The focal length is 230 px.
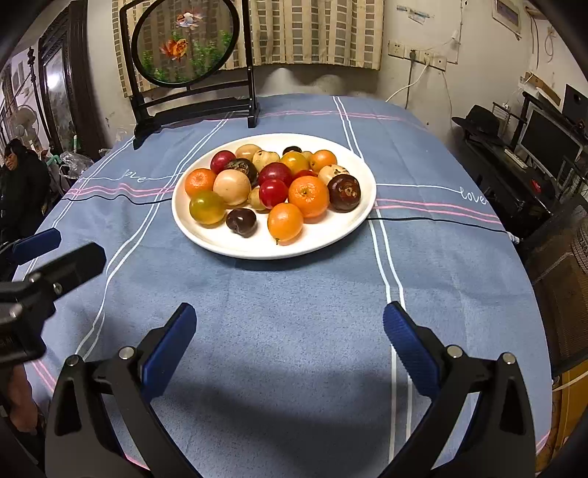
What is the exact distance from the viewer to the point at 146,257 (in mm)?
232

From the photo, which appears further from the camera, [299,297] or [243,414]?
[299,297]

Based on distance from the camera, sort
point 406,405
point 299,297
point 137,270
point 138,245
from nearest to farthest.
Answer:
1. point 406,405
2. point 299,297
3. point 137,270
4. point 138,245

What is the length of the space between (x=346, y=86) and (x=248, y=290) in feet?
3.81

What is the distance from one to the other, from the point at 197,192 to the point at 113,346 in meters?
0.21

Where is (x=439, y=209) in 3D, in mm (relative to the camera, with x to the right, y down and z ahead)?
(200, -42, 255)

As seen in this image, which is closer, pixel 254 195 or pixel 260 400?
pixel 260 400

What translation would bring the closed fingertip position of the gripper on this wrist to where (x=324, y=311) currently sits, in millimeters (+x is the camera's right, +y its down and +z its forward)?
(28, 25, 56)

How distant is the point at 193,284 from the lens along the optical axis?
8.18 inches

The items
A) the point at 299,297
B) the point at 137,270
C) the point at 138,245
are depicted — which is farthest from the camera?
the point at 138,245

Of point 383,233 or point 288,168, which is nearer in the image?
point 383,233

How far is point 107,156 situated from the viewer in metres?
0.45

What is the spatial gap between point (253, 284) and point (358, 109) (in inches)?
20.95

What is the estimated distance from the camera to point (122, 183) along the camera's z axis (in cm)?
33.2

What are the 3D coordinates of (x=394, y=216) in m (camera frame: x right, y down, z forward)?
(0.126, -0.029, 0.253)

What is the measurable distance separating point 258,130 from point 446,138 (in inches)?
47.45

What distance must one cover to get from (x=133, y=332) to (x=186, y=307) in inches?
5.57

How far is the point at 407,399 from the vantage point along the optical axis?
0.13 m

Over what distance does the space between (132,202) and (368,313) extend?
378mm

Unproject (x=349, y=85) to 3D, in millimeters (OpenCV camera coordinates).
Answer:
(298, -792, 931)

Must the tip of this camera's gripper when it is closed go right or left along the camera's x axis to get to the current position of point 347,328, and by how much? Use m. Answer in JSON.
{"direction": "right", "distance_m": 0.045}

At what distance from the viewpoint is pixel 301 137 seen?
34.5 cm

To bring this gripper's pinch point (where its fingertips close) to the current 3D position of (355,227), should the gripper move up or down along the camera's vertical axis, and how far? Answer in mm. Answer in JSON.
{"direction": "up", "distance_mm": 49}

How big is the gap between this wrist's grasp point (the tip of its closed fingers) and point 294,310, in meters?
0.06

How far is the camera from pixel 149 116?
1.689 feet

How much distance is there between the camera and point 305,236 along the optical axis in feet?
0.78

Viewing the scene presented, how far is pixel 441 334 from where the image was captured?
15.6cm
